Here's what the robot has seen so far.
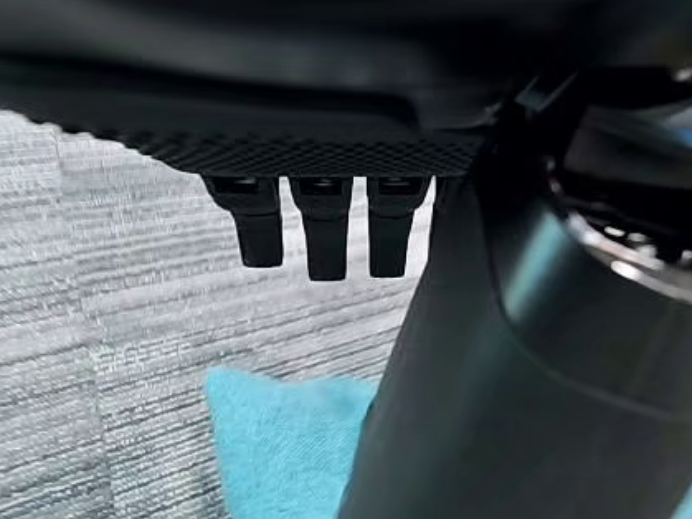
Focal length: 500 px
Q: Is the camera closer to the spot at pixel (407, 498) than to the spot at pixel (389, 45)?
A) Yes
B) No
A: B
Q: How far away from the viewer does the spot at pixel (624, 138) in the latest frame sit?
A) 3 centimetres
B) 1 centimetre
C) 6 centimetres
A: C
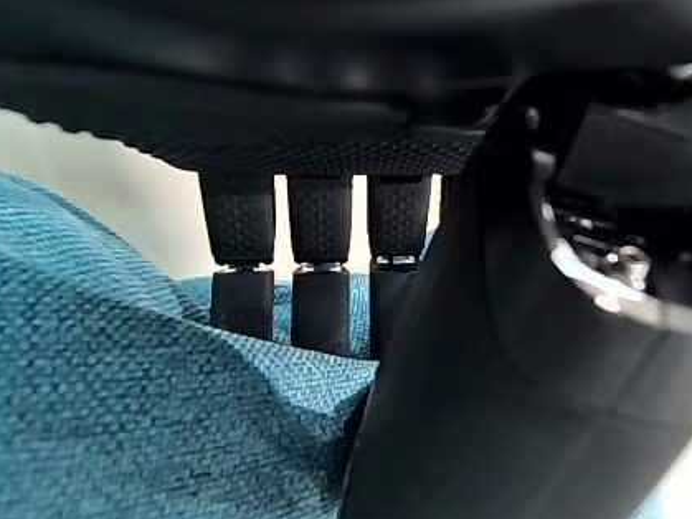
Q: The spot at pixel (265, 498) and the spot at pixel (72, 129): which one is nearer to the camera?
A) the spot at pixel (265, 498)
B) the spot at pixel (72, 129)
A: B
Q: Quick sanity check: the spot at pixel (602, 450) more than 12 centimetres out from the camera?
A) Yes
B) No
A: B
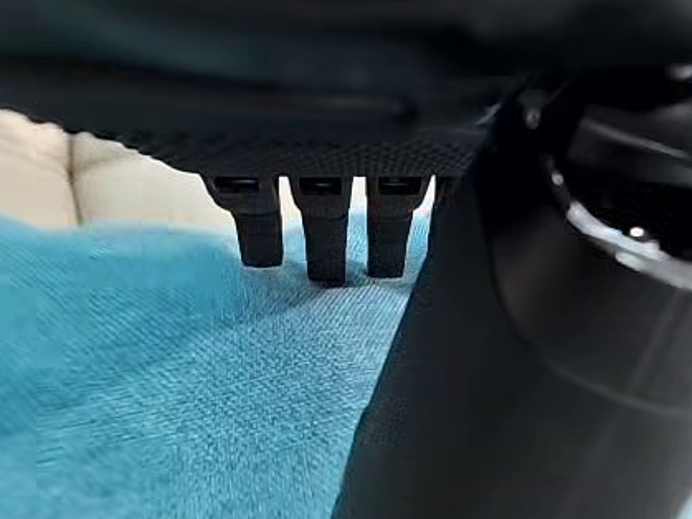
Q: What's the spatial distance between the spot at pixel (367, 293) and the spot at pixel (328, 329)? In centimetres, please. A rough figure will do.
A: 2 centimetres
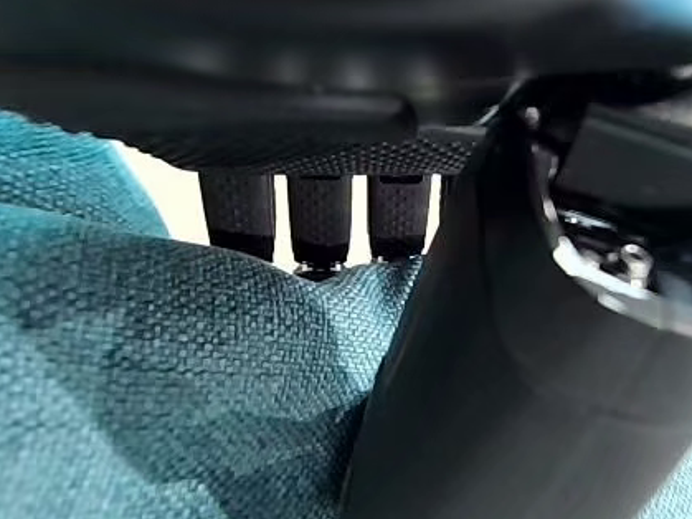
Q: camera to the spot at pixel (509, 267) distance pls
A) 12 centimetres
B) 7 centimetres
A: B
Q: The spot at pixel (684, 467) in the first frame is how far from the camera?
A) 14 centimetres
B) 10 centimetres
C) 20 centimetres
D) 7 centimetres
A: D
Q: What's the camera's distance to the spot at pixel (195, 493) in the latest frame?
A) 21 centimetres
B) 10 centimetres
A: B
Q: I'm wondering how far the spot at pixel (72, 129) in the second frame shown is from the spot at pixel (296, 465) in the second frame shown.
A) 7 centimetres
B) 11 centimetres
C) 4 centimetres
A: A
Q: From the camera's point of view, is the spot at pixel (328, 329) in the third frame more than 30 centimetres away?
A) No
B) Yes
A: A
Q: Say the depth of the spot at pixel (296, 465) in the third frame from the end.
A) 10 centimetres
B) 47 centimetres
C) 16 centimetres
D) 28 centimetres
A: A
